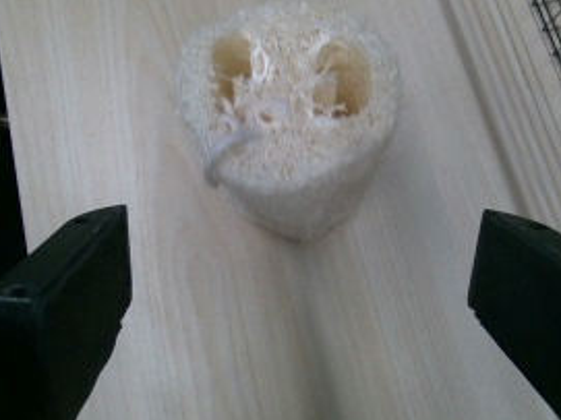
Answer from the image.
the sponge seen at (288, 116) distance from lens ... 11.4 cm.
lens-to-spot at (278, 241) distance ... 19.2 cm.
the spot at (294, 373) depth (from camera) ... 18.4 cm.
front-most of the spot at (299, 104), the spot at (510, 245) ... The spot at (510, 245).
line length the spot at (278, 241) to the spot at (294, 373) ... 5.4 cm.
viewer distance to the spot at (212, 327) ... 18.7 cm.
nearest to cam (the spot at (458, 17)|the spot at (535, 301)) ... The spot at (535, 301).
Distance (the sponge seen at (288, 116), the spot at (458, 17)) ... 13.8 cm.
